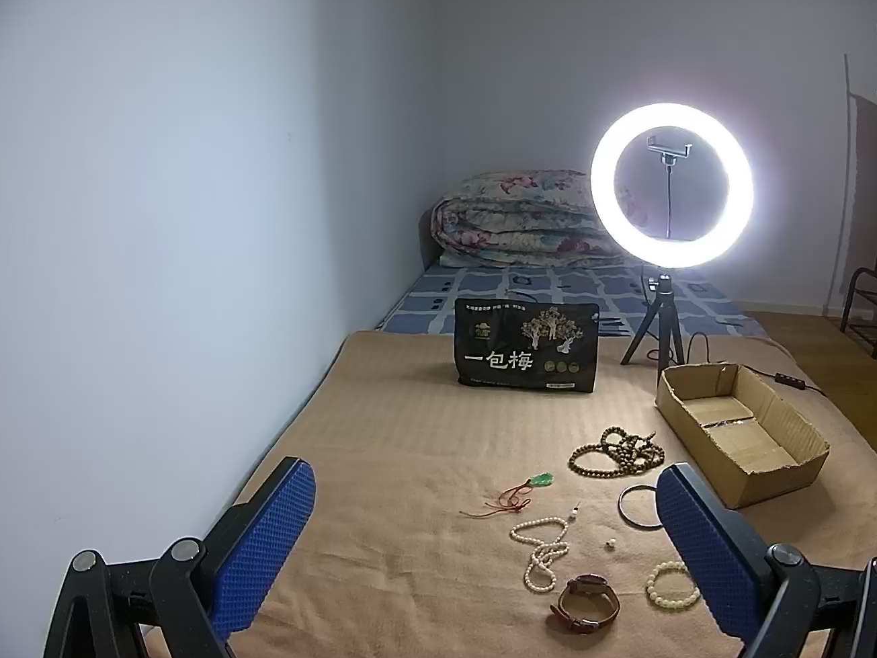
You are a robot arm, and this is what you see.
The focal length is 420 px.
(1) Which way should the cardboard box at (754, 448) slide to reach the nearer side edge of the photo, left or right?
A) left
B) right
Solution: B)
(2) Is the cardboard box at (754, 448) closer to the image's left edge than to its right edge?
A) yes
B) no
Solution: B)
